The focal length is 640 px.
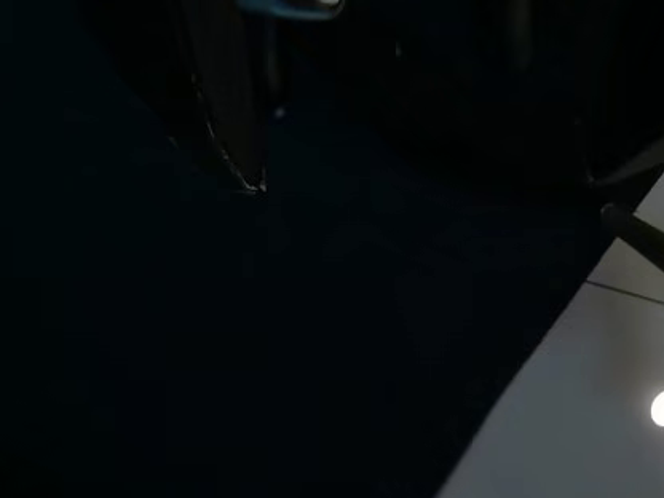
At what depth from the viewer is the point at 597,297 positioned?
0.75 m

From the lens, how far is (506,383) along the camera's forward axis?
0.74 metres

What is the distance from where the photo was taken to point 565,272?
737 millimetres

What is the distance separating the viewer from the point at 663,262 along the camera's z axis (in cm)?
58.9

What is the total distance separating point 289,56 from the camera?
64.6 cm

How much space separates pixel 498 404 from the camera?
753 millimetres

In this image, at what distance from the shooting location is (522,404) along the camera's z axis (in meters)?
0.76

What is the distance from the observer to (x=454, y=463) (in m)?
0.75

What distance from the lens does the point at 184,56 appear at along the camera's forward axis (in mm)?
77
